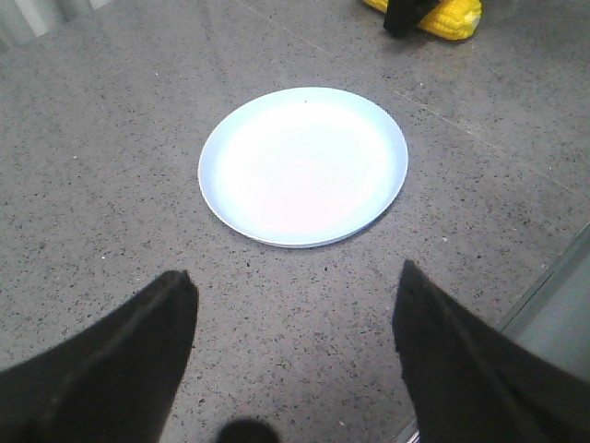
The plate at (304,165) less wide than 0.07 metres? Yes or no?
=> no
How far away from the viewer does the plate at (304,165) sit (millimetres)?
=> 412 millimetres
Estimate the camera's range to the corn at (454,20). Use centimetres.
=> 47.5 centimetres
